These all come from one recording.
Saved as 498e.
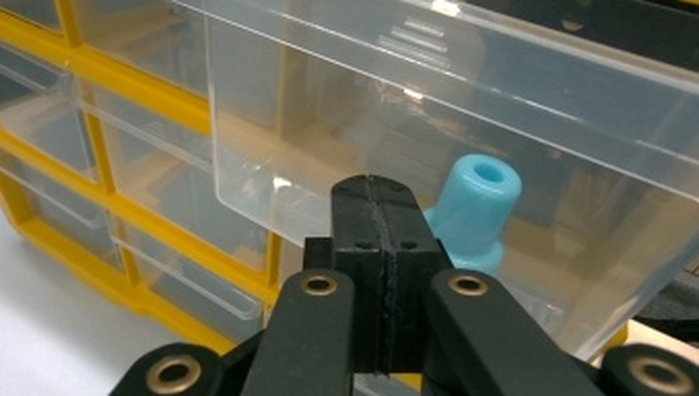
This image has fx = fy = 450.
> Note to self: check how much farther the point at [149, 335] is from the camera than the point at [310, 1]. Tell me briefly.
Roughly 24.4 centimetres farther from the camera.
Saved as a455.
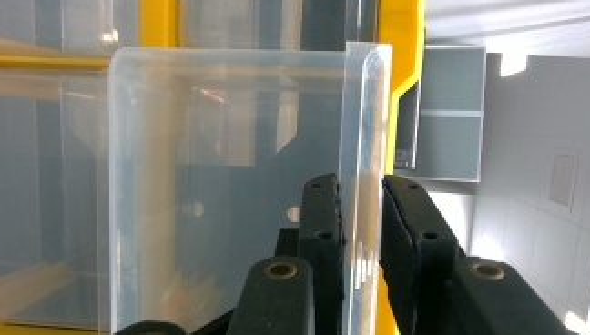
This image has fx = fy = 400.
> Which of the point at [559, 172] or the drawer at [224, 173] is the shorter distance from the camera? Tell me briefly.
the drawer at [224, 173]
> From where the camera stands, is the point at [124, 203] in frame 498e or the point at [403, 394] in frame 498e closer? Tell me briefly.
Should be the point at [403, 394] in frame 498e.
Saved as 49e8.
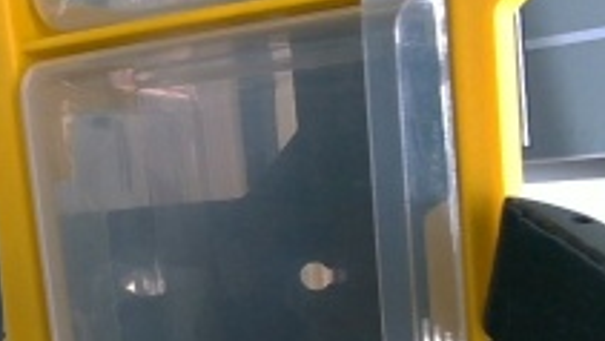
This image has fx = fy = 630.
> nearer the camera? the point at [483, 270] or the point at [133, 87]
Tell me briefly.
The point at [483, 270] sits closer.
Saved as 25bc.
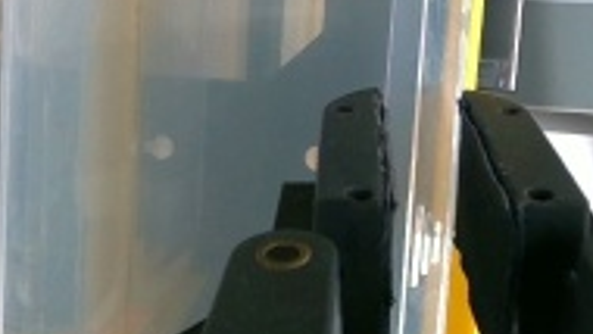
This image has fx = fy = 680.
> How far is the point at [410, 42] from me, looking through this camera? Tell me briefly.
Maybe 8.5 centimetres.
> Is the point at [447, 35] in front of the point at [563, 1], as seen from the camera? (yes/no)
yes
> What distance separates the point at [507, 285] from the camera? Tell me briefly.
It's roughly 7.7 centimetres from the lens.
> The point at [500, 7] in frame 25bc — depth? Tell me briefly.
Looks like 168.8 centimetres.
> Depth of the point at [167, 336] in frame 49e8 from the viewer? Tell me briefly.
Approximately 13.0 centimetres.
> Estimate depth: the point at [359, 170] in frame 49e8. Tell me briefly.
Depth: 12.0 centimetres.
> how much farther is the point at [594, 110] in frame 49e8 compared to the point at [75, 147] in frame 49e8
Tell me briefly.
I'd say 171.4 centimetres.
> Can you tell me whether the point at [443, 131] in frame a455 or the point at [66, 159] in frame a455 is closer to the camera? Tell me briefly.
Going with the point at [66, 159] in frame a455.
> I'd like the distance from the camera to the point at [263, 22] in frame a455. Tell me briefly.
That's 16.4 centimetres.
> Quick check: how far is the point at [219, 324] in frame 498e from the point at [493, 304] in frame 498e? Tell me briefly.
~27.3 centimetres
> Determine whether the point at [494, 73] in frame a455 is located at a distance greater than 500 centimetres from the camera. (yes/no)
no
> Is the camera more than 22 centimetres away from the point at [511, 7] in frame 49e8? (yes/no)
no
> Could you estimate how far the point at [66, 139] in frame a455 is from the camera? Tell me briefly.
Around 18.0 centimetres.
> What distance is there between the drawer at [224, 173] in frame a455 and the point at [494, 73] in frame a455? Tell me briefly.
Around 258.4 centimetres, point to point.
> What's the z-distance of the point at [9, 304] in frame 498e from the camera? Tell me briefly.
Roughly 33.2 centimetres.
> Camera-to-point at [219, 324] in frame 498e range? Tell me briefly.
Estimated at 30.9 centimetres.
